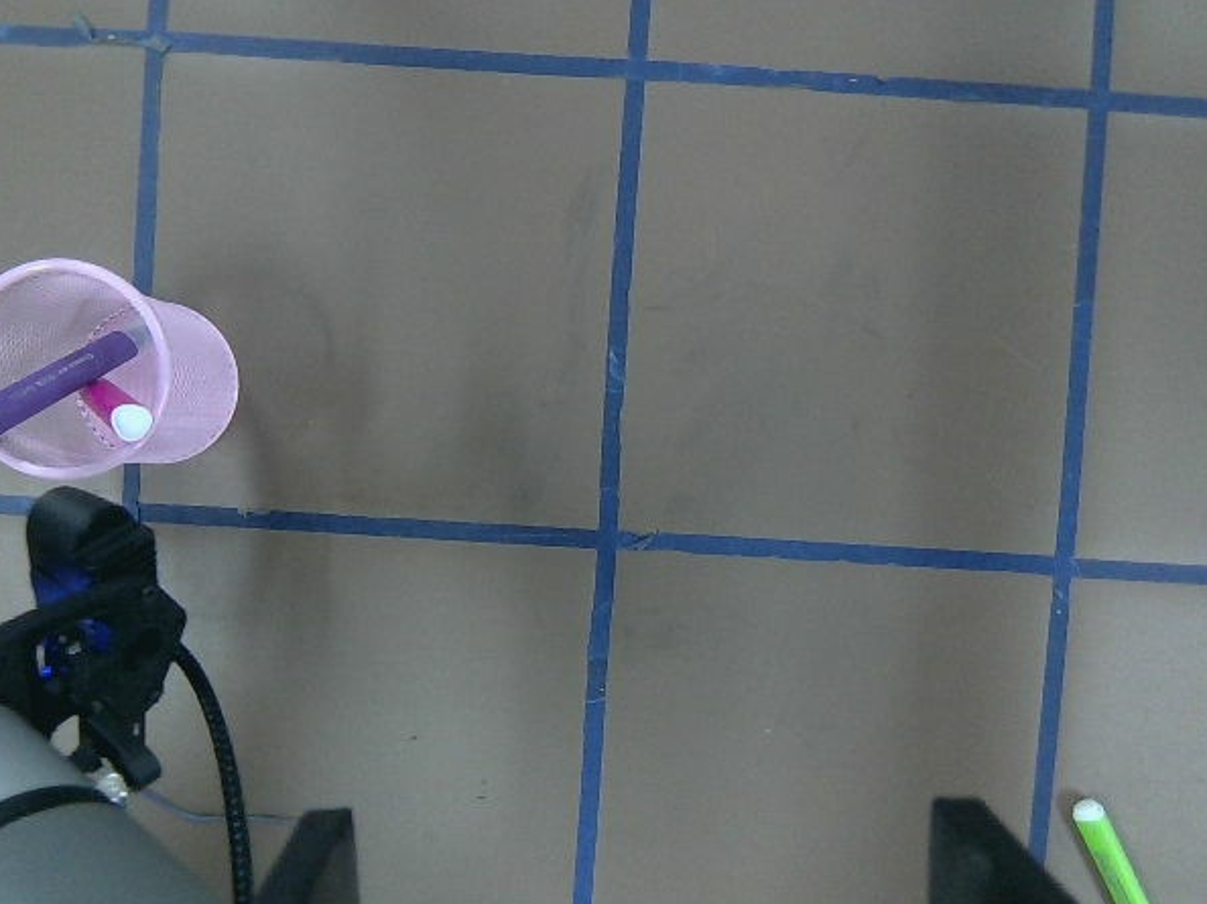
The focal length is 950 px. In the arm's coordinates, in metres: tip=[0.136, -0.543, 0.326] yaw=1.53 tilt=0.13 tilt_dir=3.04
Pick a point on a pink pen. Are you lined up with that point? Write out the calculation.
Pink pen: pixel (104, 399)
Going straight down, the gripper lands at: (588, 609)
Gap right in the image ≈ -0.208 m
Gap up in the image ≈ 0.104 m
Image right, in the arm's axes = (cos(yaw), sin(yaw)) = (cos(1.53), sin(1.53)) = (0.041, 0.999)
Image up, in the arm's axes = (-sin(yaw), cos(yaw)) = (-0.999, 0.041)
Move = gap right * image right + gap up * image up = -0.208 * (0.041, 0.999) + 0.104 * (-0.999, 0.041) = (-0.112, -0.204) m
Goal = tip + move = (0.136, -0.543) + (-0.112, -0.204) = (0.024, -0.747) m
Length of the move = sqrt((-0.112)^2 + (-0.204)^2) = 0.233 m
Lined up (within 0.02 m)? 0.233 >= 0.02, so no
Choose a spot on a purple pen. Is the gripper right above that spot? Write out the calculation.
Purple pen: pixel (55, 382)
Going straight down, the gripper lands at: (588, 609)
Gap right in the image ≈ -0.224 m
Gap up in the image ≈ 0.110 m
Image right, in the arm's axes = (cos(yaw), sin(yaw)) = (cos(1.53), sin(1.53)) = (0.041, 0.999)
Image up, in the arm's axes = (-sin(yaw), cos(yaw)) = (-0.999, 0.041)
Move = gap right * image right + gap up * image up = -0.224 * (0.041, 0.999) + 0.110 * (-0.999, 0.041) = (-0.119, -0.219) m
Goal = tip + move = (0.136, -0.543) + (-0.119, -0.219) = (0.017, -0.762) m
Length of the move = sqrt((-0.119)^2 + (-0.219)^2) = 0.249 m
Lined up (within 0.02 m)? 0.249 >= 0.02, so no
